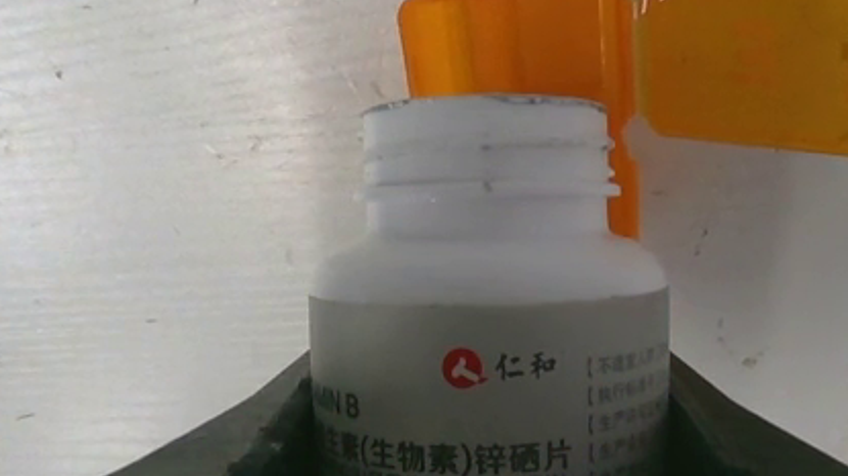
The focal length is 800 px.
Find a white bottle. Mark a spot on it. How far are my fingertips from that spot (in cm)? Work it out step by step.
Where the fingertips would meet: pixel (496, 351), depth: about 14.9 cm
White bottle: pixel (489, 334), depth: about 9.1 cm
Forward = object depth - fingertip depth = 9.1 - 14.9 = -5.8 cm
Right of the fingertips: about 0.0 cm
Down from the fingertips: about -0.9 cm
Straight-line distance = sqrt(forward^2 + right^2 + down^2) = sqrt((-5.8)^2 + 0.0^2 + (-0.9)^2) = 5.9 cm
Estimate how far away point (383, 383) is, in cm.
9.4
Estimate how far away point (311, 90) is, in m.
0.165
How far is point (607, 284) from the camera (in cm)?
9.7
